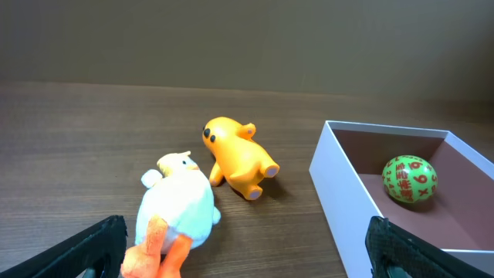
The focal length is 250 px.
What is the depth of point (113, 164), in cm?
35.7
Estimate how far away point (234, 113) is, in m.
0.52
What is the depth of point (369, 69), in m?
0.65
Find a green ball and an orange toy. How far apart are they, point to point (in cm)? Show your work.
Green ball: at (409, 173), depth ≈ 32.4 cm
Orange toy: at (244, 164), depth ≈ 30.6 cm
Offset in the image plane ≈ 21.6 cm
Depth offset = 32.4 - 30.6 = 1.8 cm
Distance = √(offset in the image plane² + depth offset²) = √(21.6² + 1.8²) = 21.7 cm
